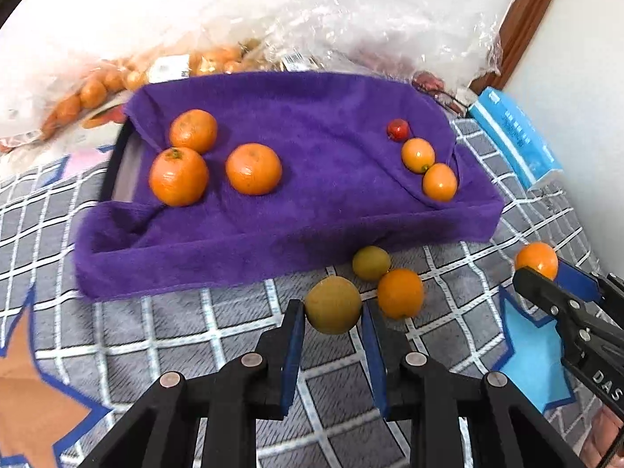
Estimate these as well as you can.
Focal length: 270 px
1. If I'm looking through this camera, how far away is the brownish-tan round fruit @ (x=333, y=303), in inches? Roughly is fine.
4 in
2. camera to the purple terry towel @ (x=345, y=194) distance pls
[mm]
218 mm
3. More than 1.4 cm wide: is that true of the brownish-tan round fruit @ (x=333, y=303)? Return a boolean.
true
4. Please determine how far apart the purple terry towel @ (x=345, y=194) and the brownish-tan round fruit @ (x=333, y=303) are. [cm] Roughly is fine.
13 cm
